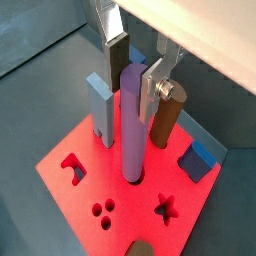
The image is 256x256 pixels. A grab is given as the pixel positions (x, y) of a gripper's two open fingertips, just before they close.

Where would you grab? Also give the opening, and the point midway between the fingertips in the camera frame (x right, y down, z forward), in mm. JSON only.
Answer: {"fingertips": [[182, 146], [210, 175]], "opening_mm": 54, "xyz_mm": [118, 40, 259]}

